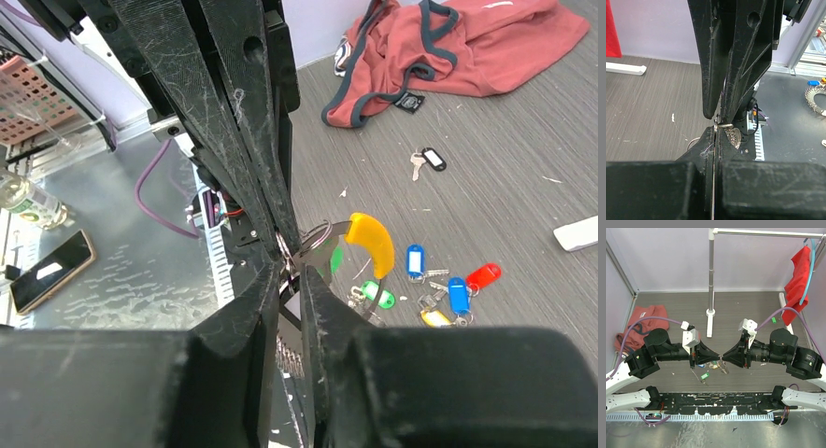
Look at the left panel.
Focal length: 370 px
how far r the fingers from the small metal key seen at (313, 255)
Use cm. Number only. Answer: 2
